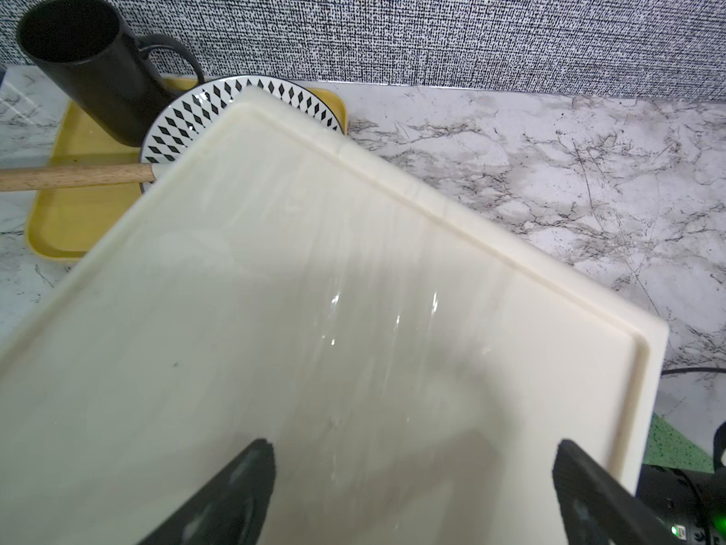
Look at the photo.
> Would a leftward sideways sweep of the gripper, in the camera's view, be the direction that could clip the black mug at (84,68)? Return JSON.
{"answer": "yes"}
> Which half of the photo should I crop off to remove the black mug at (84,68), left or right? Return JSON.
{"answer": "left"}
